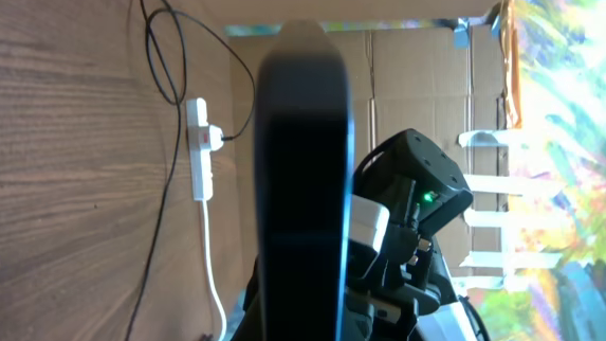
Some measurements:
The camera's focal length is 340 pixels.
<question>How far is the spot at (526, 216) from me, looking through this camera? Report lengths in cm. Tell me briefly.</question>
<answer>The spot at (526, 216) sits about 109.6 centimeters away.</answer>
<question>Estimate, in the real 3D scene, the distance from the spot at (602, 191) to the spot at (526, 216). Report lengths in cm. Tell me briefly.</question>
<answer>Roughly 25.6 centimeters in a straight line.</answer>
<question>is the camera less than 200 centimeters away from the spot at (586, 339)</question>
<answer>Yes</answer>
<question>So how far away from us is the spot at (345, 180) in this picture? Report lengths in cm. Tell me briefly.</question>
<answer>That's 5.2 centimeters.</answer>
<question>What is the distance between the camera and the spot at (602, 191)? Report lengths in cm. Tell me briefly.</question>
<answer>About 108.6 centimeters from the camera.</answer>
<question>Seen from the camera, which is farther off, the spot at (237, 7) or the spot at (110, 91)? Tell me briefly.</question>
<answer>The spot at (237, 7) lies farther out.</answer>
<question>distance camera the spot at (244, 67)
Report lengths in cm. Tell me briefly.</question>
<answer>It's roughly 108.2 centimeters from the lens.</answer>
